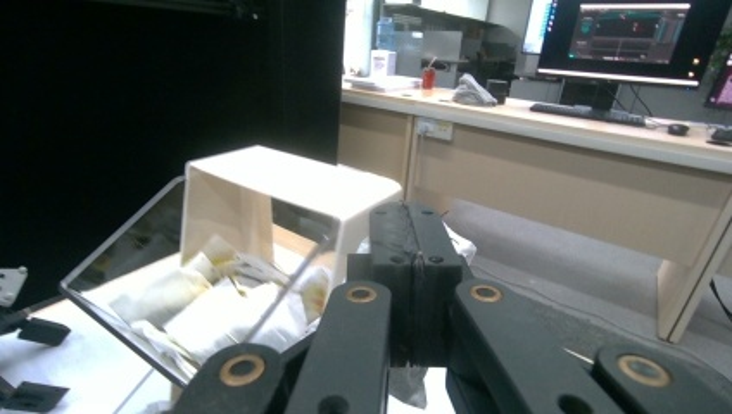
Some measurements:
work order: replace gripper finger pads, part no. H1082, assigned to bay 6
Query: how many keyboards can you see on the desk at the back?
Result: there's one keyboard on the desk.
Query: What distance separates the box at 216,285 from the camera? Use m. Digits only.
Result: 0.2
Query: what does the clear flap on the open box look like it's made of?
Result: clear plastic
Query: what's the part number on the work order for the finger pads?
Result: the part number is H1082.
Query: How far apart, point to point, are the box at 216,285 and the surface at 61,121? Use m. Digits only.
Result: 1.2
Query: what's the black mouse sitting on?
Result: the desk at the back
Query: Now determine: the monitor at 631,33 or the surface at 199,33, which is farther from the camera?
Result: monitor at 631,33
